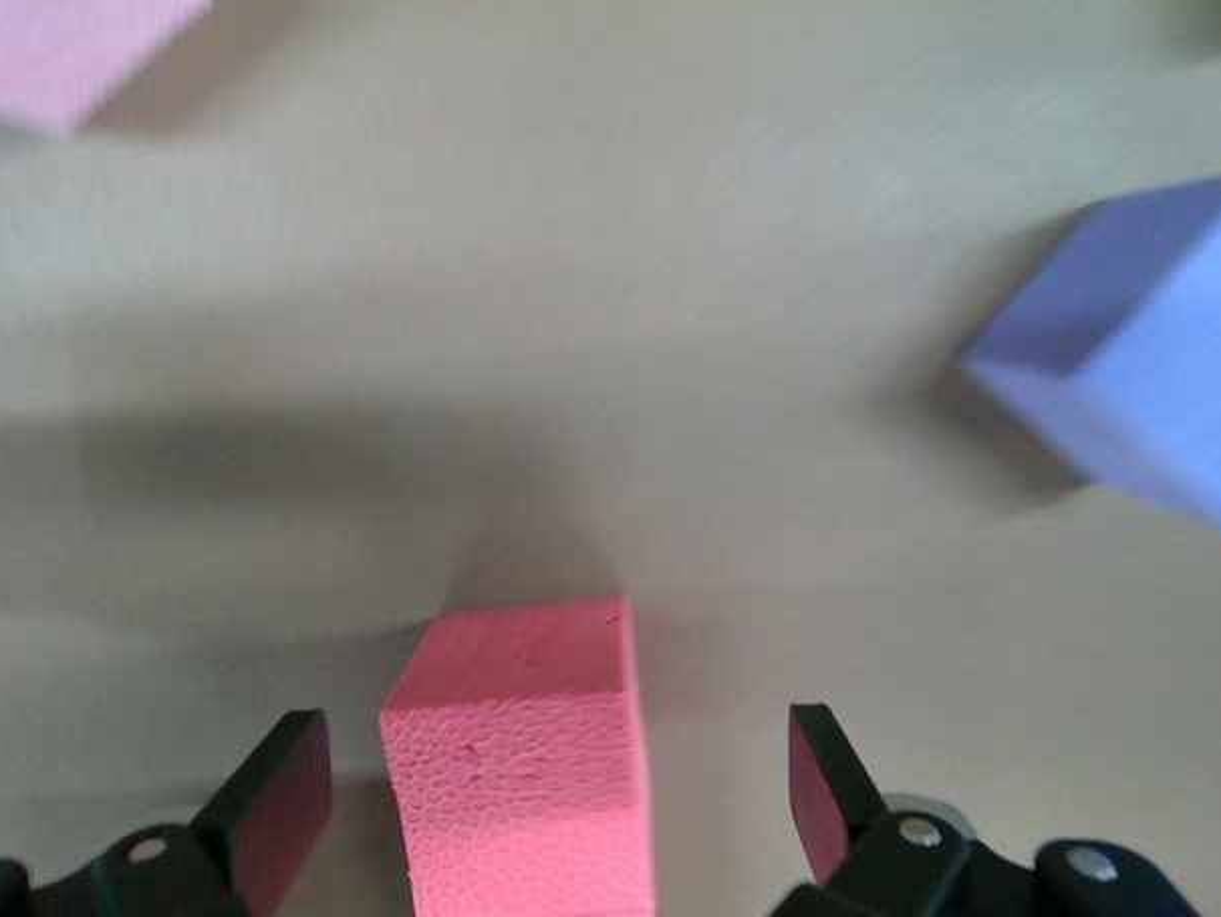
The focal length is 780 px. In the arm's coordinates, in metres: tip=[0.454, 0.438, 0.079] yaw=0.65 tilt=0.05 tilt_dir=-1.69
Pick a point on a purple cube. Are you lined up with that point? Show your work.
Purple cube: at (1119, 353)
Spot straight below the gripper: (572, 646)
Gap right in the image ≈ 0.123 m
Gap up in the image ≈ 0.075 m
Image right, in the arm's axes = (cos(yaw), sin(yaw)) = (cos(0.65), sin(0.65)) = (0.796, 0.605)
Image up, in the arm's axes = (-sin(yaw), cos(yaw)) = (-0.605, 0.796)
Move = gap right × image right + gap up × image up = 0.123 × (0.796, 0.605) + 0.075 × (-0.605, 0.796) = (0.053, 0.134) m
Goal = tip + move = (0.454, 0.438) + (0.053, 0.134) = (0.507, 0.572) m
Distance to move = √(0.053² + 0.134²) = 0.144 m
Lined up (within 0.02 m)? 0.144 ≥ 0.02, so no
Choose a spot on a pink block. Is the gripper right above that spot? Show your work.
Pink block: at (514, 744)
Spot straight below the gripper: (572, 646)
Gap right in the image ≈ -0.013 m
Gap up in the image ≈ -0.018 m
Image right, in the arm's axes = (cos(yaw), sin(yaw)) = (cos(0.65), sin(0.65)) = (0.796, 0.605)
Image up, in the arm's axes = (-sin(yaw), cos(yaw)) = (-0.605, 0.796)
Move = gap right × image right + gap up × image up = -0.013 × (0.796, 0.605) + (-0.018) × (-0.605, 0.796) = (0.001, -0.022) m
Goal = tip + move = (0.454, 0.438) + (0.001, -0.022) = (0.455, 0.416) m
Distance to move = √(0.001² + (-0.022)²) = 0.022 m
Lined up (within 0.02 m)? 0.022 ≥ 0.02, so no
